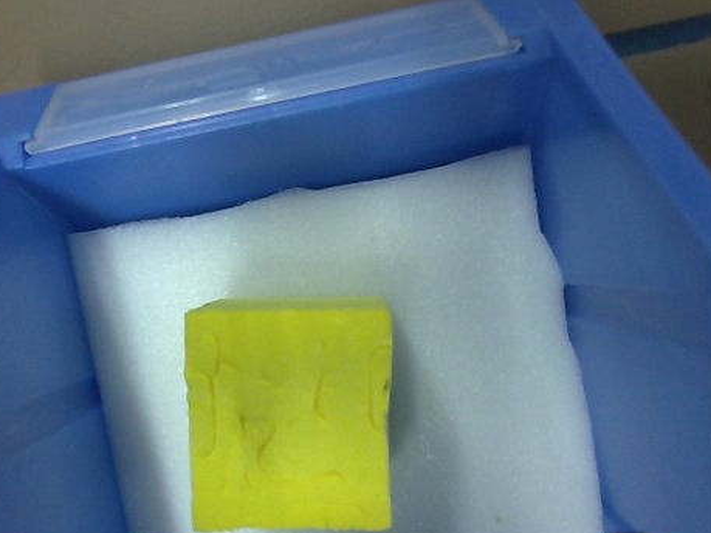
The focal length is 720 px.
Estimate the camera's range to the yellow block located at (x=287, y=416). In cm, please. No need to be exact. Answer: It's about 20 cm away.
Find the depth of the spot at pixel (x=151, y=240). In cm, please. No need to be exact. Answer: 26 cm.
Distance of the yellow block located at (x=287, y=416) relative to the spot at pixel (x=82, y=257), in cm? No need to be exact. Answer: That's roughly 11 cm.
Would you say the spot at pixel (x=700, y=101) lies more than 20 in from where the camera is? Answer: no
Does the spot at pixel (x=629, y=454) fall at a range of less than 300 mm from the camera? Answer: yes
